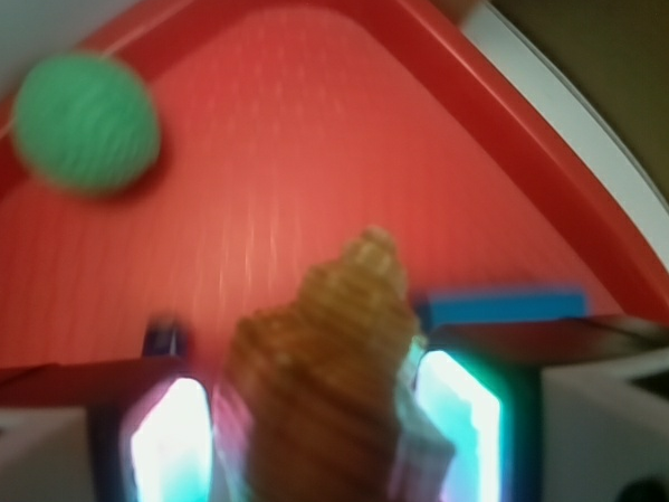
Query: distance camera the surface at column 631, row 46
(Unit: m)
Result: approx. 0.138 m
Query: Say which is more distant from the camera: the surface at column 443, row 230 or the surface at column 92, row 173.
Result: the surface at column 443, row 230
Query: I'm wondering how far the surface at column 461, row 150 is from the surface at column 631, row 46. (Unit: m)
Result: approx. 0.082 m
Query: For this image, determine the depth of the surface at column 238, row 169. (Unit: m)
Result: approx. 0.130 m
